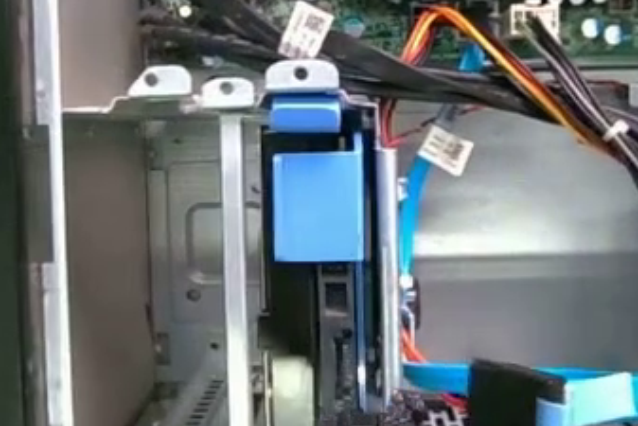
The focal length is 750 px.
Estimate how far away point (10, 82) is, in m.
0.165
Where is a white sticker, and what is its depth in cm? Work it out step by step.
Pixel: (443, 148)
Edge pixels: (424, 139), (467, 160)
Size in pixels = √((467 - 424)² + (160 - 139)²) = 48 px
Real size ≈ 1.8 cm
Depth = focal length × real size / size in pixels = 750 × 1.8 / 48 = 28.1 cm
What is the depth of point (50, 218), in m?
0.172
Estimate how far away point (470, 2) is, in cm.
29.1
